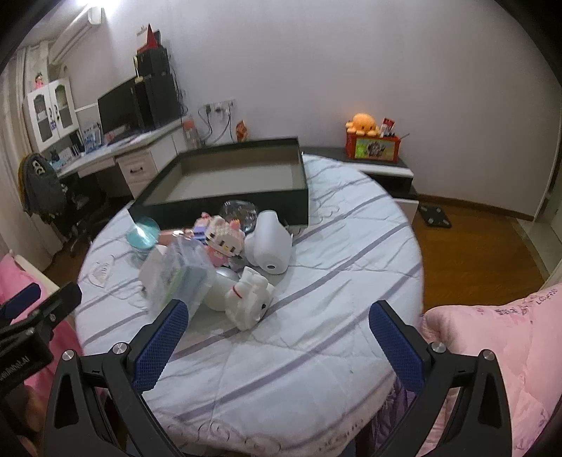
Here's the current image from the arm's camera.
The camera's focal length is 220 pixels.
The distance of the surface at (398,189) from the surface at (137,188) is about 1630 mm.
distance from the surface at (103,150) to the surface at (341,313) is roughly 1834 mm
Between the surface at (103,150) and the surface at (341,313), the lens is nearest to the surface at (341,313).
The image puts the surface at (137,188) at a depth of 1161 mm.
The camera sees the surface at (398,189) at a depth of 1128 mm.
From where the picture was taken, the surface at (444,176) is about 1327 mm away.
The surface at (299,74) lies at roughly 1070 mm from the camera.
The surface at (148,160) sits 1023 mm from the camera.
